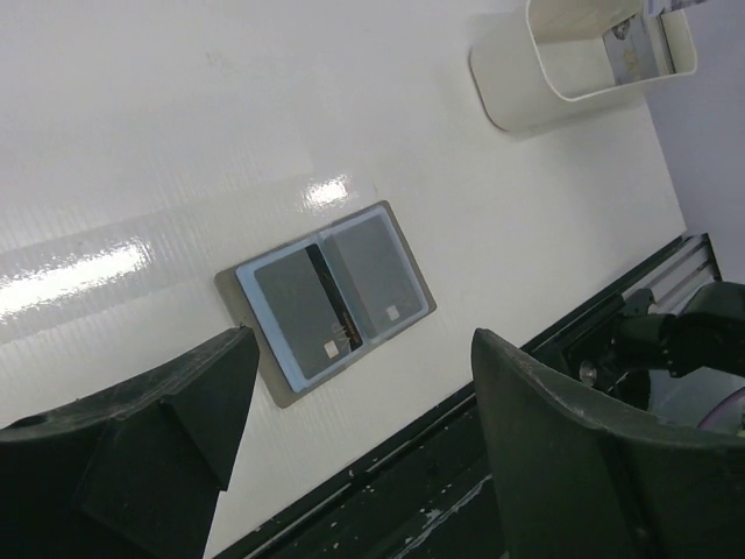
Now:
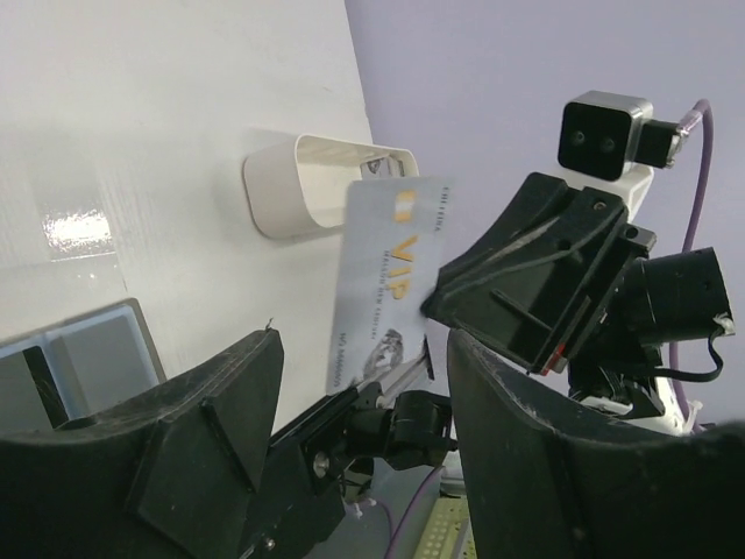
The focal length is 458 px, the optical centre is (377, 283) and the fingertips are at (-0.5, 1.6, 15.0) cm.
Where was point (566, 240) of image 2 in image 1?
out of view
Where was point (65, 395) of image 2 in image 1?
[340, 285]
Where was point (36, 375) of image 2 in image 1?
[317, 268]
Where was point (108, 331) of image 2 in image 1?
[368, 229]
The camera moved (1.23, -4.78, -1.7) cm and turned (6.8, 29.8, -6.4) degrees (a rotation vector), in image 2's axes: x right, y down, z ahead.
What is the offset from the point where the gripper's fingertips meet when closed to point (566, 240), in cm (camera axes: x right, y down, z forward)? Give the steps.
Same point in image 1: out of view, so can't triangulate
Depth by eye ~ 22.3 cm
Right of the camera = (x - centre x) * depth / focal length = (566 - 377) * 22.3 / 458 = 9.2 cm
Down from the camera = (y - centre y) * depth / focal length = (240 - 283) * 22.3 / 458 = -2.1 cm
Offset = (right, down, depth) - fingertips = (9.2, -2.1, 22.3) - (-0.5, 1.6, 15.0) = (9.7, -3.7, 7.3) cm
Between the fingers? no
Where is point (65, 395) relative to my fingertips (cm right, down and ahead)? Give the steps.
Same point in image 1: (340, 285)
Lens distortion: small
With the camera's turn undone = (340, 285) rotated by (-6.8, -29.8, 6.4) degrees = (58, 326)
Disparity in y = 326 - 395 = -69 px
Pixels from centre = 326 - 283 = 43 px
Depth = (focal length * move down - pixels from centre * move ahead) / disparity = (458 * (-4.78) - 43 * (-1.7)) / (-69) = (-2189.24 - (-73.1)) / (-69) = -2116.14 / (-69) = 30.7 cm
Right of the camera ~ -21.2 cm
Down from the camera ~ 7.6 cm
Offset = (right, down, depth) - fingertips = (-21.2, 7.6, 30.7) - (-0.5, 1.6, 15.0) = (-20.7, 6.0, 15.7) cm
Between the fingers? no
